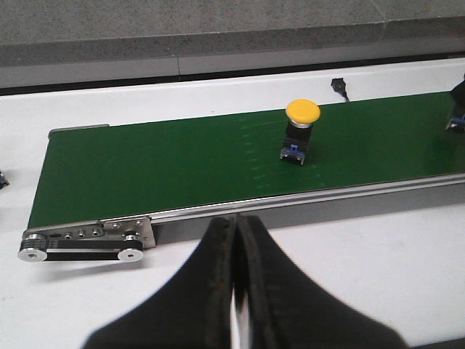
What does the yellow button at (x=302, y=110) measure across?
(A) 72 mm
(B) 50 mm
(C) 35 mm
C
